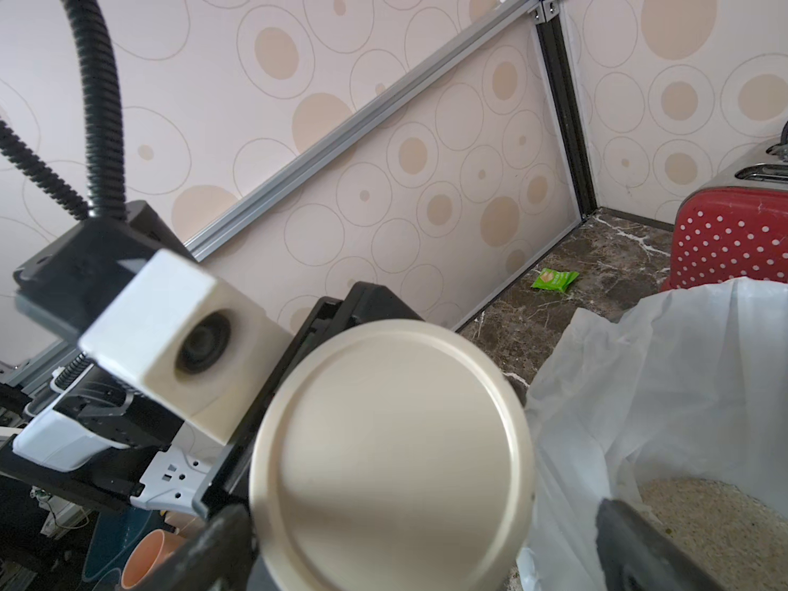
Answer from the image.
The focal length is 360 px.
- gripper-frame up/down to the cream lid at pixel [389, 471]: up 0.8 centimetres
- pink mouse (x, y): not in the image
